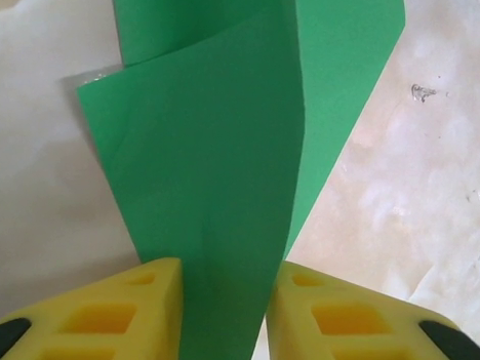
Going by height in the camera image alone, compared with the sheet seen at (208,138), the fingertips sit lower.
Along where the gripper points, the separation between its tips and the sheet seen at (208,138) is 0.6cm.
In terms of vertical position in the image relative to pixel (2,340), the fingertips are further up.
